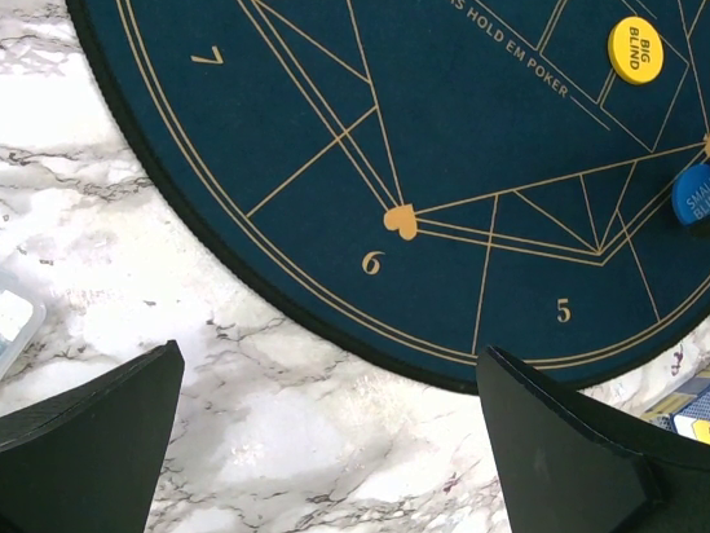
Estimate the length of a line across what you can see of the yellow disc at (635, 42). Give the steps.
Real size: about 5.3 cm
Edges: (635, 17), (635, 84)
Size in pixels = 84 - 17 = 67 px
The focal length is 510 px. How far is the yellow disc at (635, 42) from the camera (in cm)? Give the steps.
Distance = focal length * real size / size in pixels = 510 * 5.3 / 67 = 40.3 cm
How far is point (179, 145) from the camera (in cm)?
27.6
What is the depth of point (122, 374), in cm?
11.9
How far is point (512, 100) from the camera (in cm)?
35.0
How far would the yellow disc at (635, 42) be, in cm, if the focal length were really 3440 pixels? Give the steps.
Distance = focal length * real size / size in pixels = 3440 * 5.3 / 67 = 272.1 cm
